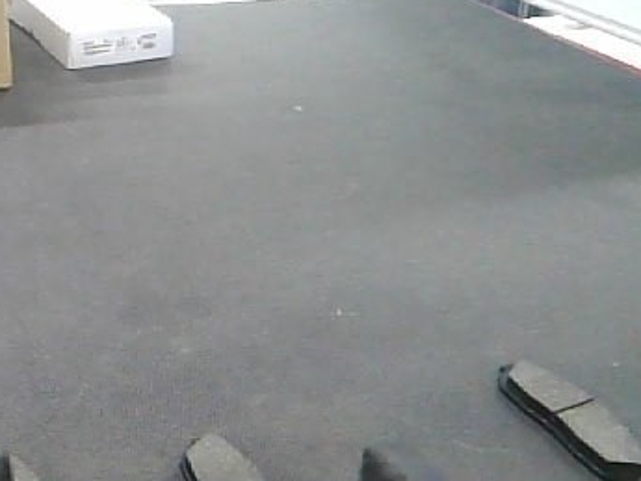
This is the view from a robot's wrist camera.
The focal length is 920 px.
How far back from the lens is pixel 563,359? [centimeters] Close to 62.6 centimeters.
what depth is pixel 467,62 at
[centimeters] About 121.0 centimeters from the camera.
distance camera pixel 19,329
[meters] 0.589 meters from the camera.
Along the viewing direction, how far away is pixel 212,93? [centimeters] 103.2 centimeters or so.
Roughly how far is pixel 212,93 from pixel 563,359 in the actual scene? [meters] My estimate is 0.549 meters.
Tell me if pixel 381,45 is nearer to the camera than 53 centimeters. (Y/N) N
